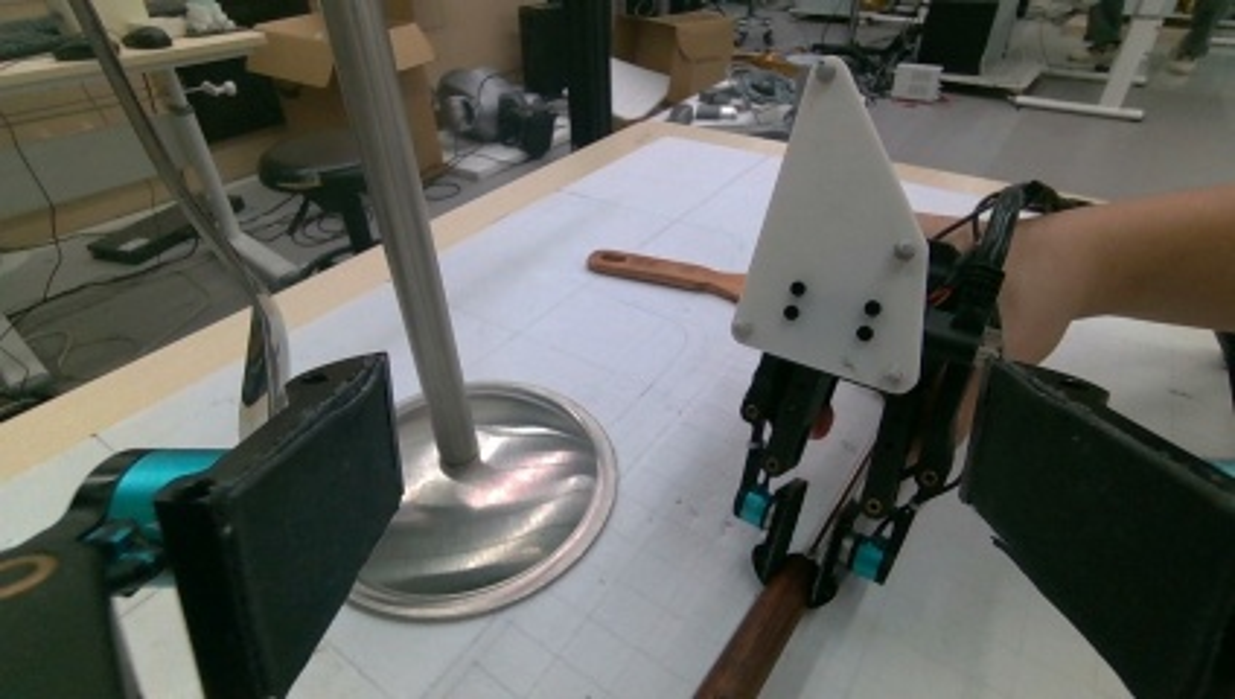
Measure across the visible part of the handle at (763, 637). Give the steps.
True span ≈ 1.7 cm
Edges: (741, 622), (782, 649)
Apparent span = √((782 − 741)² + (649 − 622)²) = 49 px
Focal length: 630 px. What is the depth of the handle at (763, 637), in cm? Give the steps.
Distance = focal length × true span / apparent span = 630 × 1.7 / 49 = 21.9 cm
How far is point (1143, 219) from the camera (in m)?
0.247
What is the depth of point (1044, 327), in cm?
24.5
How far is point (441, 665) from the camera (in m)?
0.235
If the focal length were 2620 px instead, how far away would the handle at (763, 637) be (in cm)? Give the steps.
Distance = focal length × true span / apparent span = 2620 × 1.7 / 49 = 90.9 cm
